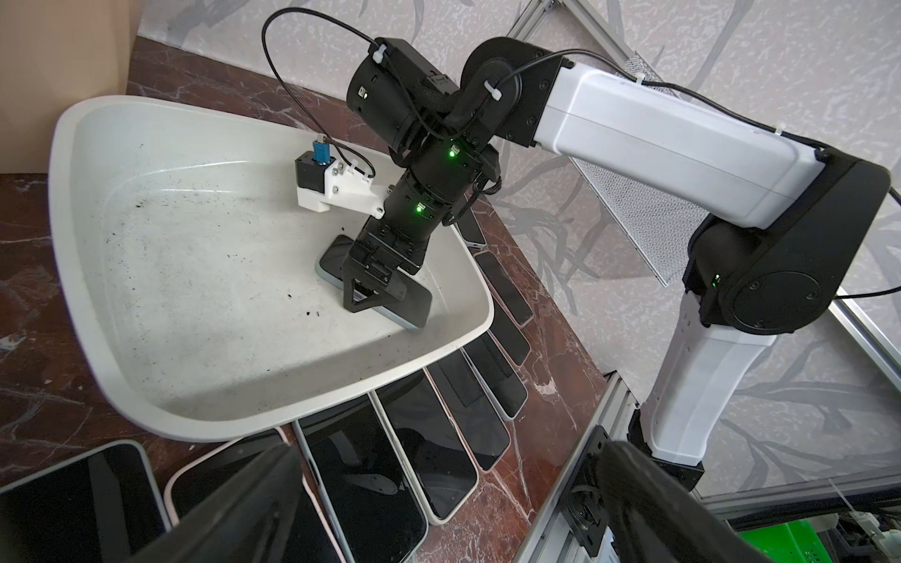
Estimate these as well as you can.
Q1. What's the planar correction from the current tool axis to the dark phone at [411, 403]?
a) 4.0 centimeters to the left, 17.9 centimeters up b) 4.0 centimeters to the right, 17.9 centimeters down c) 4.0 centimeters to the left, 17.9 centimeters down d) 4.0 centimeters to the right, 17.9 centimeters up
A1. c)

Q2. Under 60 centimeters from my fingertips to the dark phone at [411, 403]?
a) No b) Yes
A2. b)

